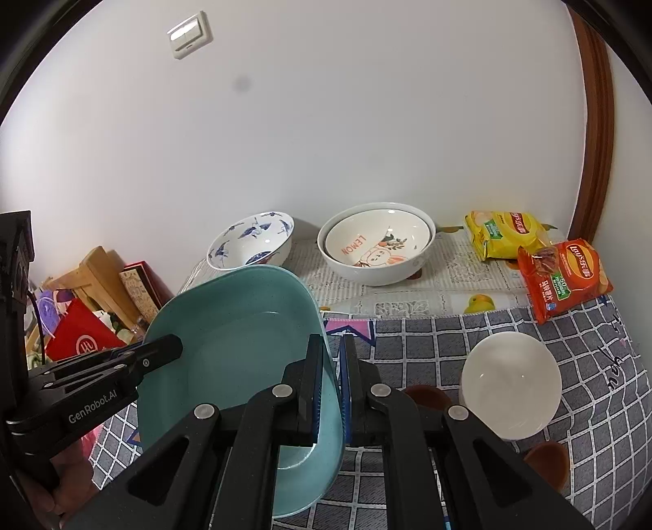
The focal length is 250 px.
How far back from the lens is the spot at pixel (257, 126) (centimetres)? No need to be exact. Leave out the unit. 40
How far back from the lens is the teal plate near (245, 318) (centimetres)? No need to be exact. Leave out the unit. 16
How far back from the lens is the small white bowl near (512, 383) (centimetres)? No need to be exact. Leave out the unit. 21
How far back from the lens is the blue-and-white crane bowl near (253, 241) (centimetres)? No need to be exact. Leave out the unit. 53
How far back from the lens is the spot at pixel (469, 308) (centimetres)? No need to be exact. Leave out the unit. 32
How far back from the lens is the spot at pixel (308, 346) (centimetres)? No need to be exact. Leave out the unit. 11
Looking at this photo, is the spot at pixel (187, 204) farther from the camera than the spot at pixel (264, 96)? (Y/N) Y
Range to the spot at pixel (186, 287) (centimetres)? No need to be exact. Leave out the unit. 53
